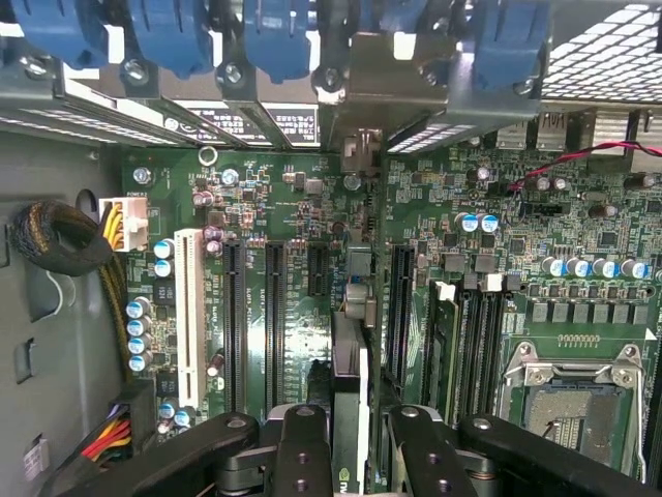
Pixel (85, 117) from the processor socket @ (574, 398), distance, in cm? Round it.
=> 25 cm.
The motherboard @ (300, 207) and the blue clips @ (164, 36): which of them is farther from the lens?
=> The motherboard.
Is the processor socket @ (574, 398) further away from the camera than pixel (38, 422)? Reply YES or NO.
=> YES.
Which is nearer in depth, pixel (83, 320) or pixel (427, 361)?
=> Pixel (83, 320).
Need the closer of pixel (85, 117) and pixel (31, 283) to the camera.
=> Pixel (85, 117).
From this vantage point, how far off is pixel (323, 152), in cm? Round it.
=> 19 cm.
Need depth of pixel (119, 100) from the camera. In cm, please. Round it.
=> 10 cm.
